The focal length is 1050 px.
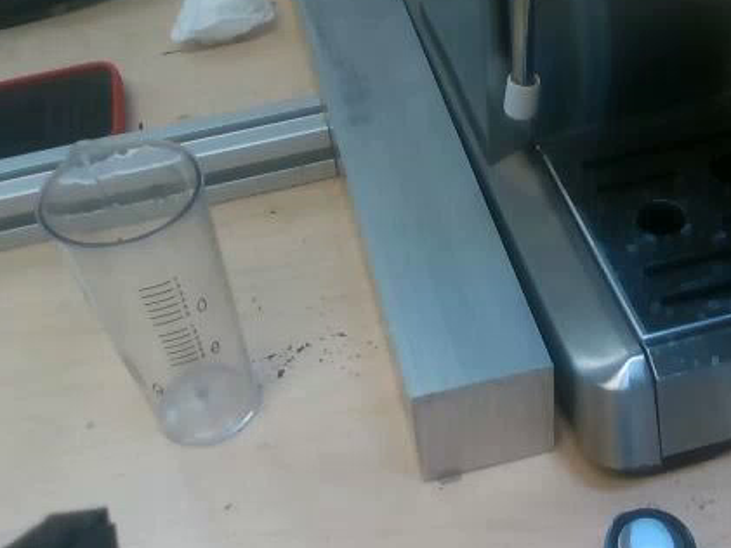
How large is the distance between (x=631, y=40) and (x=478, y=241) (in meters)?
0.10

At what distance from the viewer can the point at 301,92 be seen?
1.856 ft

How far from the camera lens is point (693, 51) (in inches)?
16.33

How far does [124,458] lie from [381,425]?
0.10m

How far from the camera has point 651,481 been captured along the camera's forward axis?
373mm

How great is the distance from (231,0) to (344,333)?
241 mm

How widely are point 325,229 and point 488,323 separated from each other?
141mm

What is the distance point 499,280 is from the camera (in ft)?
1.26

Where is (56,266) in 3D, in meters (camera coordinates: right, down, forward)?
(-0.140, -0.003, 0.496)

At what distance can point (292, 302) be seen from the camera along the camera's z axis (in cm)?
46.1

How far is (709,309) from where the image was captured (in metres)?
0.35

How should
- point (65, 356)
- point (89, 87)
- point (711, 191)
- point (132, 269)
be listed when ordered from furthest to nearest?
point (89, 87) > point (65, 356) > point (711, 191) > point (132, 269)

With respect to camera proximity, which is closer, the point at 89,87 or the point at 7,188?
the point at 7,188

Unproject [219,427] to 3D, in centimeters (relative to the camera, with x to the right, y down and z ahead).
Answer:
(-5.6, 5.9, 40.8)

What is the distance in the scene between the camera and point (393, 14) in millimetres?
517

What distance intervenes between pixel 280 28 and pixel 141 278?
307 millimetres

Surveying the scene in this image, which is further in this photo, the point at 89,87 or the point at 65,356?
the point at 89,87

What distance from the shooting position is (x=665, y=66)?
1.365 feet

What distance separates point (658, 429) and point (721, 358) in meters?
0.03

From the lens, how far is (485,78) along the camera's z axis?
0.40m

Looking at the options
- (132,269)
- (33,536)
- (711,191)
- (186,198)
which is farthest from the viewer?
(711,191)

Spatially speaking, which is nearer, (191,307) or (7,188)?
(191,307)

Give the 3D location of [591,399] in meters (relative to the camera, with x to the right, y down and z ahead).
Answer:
(0.076, 0.042, 0.349)
